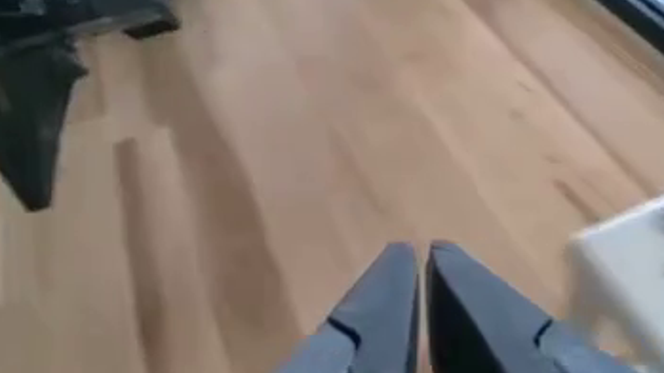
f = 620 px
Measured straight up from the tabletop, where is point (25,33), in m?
Its height is 0.16 m.
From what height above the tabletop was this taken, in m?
The camera is at 0.31 m.
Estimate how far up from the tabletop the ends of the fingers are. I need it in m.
The tips are 0.22 m up.
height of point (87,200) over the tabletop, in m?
Its height is 0.00 m.
